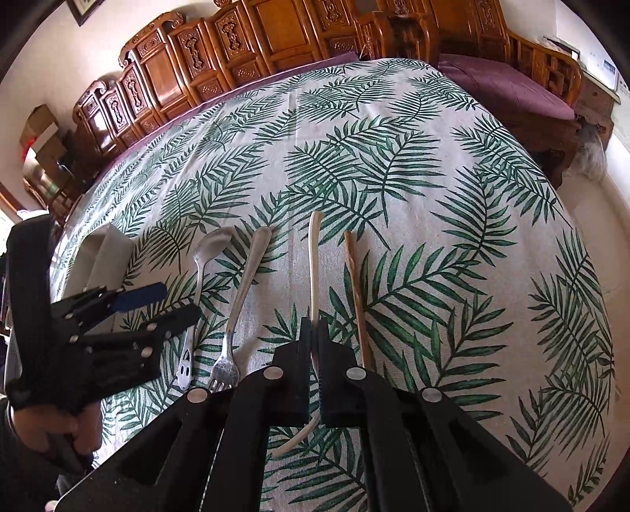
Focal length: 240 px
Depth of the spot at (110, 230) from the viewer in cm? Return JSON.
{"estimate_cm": 24.4}
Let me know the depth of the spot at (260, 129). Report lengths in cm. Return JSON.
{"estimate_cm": 33.6}
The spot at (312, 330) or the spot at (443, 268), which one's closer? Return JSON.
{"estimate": "spot at (312, 330)"}
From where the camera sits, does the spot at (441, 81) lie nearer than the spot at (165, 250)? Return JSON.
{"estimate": false}
